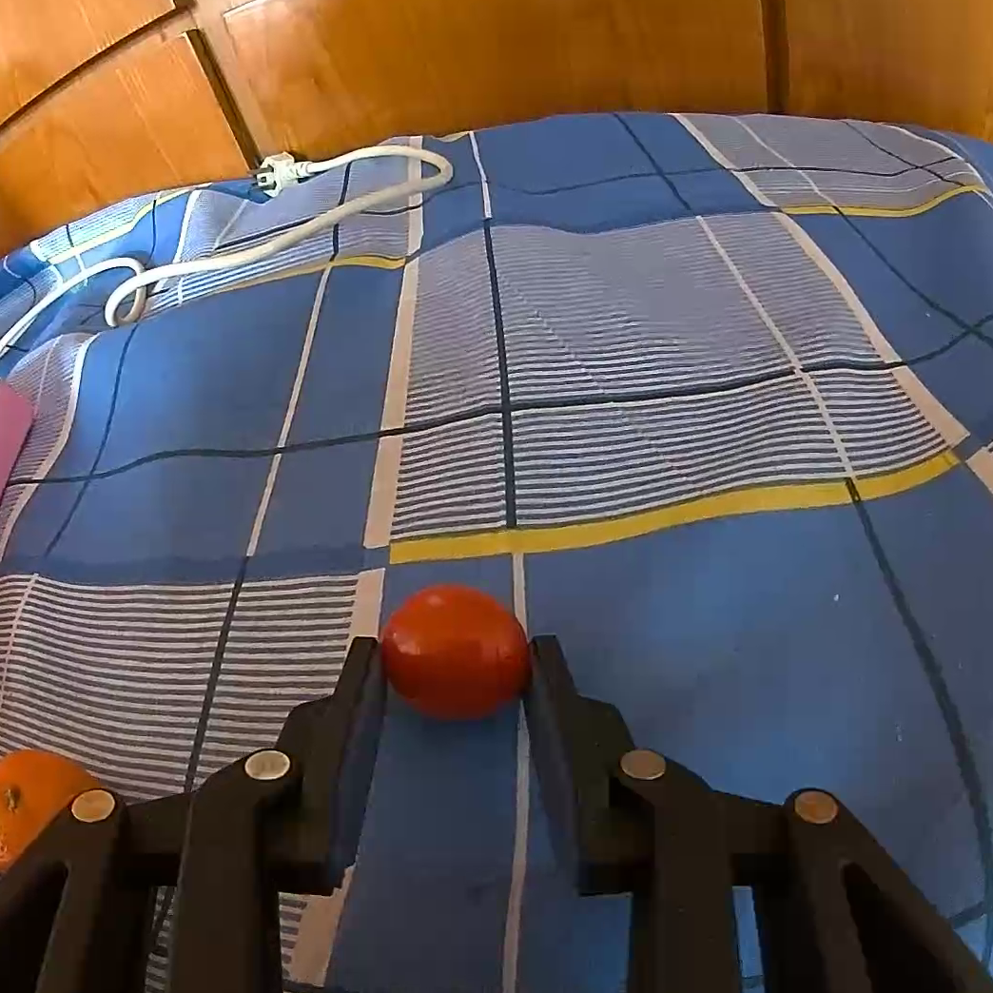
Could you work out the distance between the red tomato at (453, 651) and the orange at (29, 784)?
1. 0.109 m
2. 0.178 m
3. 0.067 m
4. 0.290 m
1
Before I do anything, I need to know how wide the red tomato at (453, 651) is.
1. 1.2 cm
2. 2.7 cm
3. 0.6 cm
2
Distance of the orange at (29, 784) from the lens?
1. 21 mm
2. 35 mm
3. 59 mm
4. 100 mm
4
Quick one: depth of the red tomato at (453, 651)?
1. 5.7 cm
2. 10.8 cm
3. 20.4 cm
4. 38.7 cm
2
